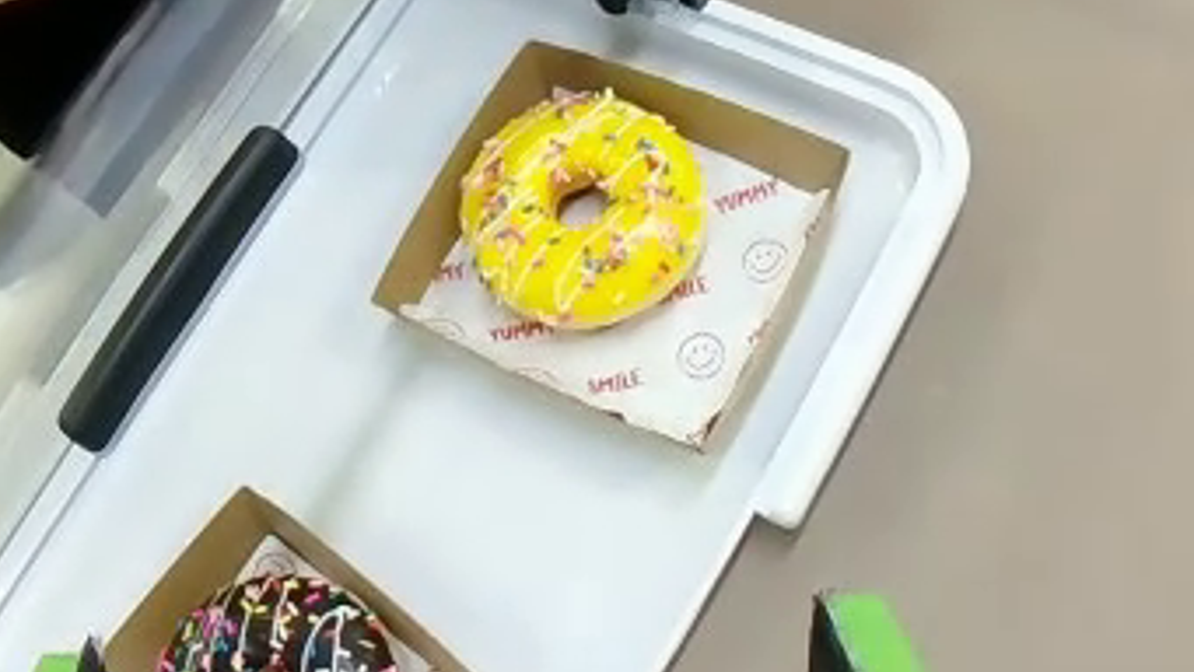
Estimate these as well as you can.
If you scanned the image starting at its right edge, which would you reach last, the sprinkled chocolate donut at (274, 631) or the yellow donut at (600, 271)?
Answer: the sprinkled chocolate donut
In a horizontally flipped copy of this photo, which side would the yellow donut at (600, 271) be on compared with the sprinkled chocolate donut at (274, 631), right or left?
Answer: left
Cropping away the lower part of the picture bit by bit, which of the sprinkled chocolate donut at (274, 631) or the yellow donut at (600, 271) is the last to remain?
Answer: the yellow donut
